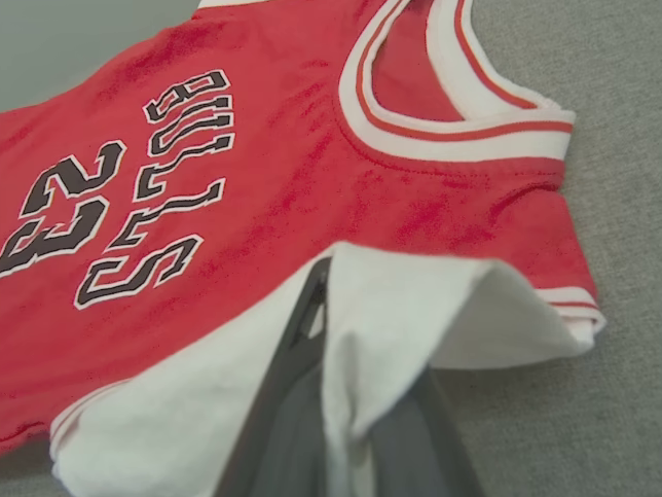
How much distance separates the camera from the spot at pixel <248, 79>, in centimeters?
27.7 centimeters.
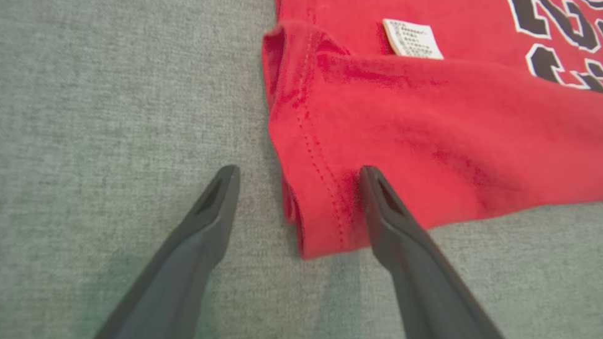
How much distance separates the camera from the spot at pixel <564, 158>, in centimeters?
15.2 centimeters.
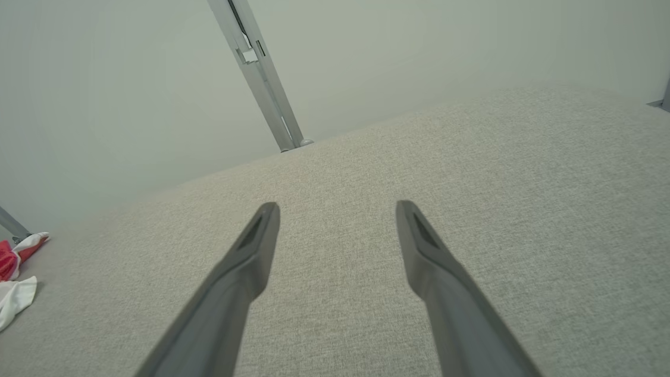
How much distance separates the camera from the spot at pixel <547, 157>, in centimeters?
27.8 centimeters.
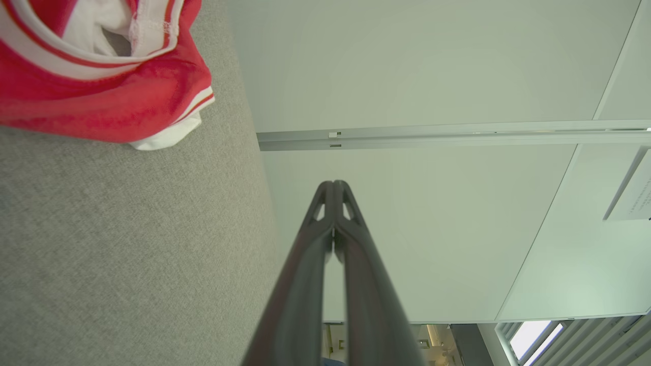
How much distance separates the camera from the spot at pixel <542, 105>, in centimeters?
61.8 centimeters.
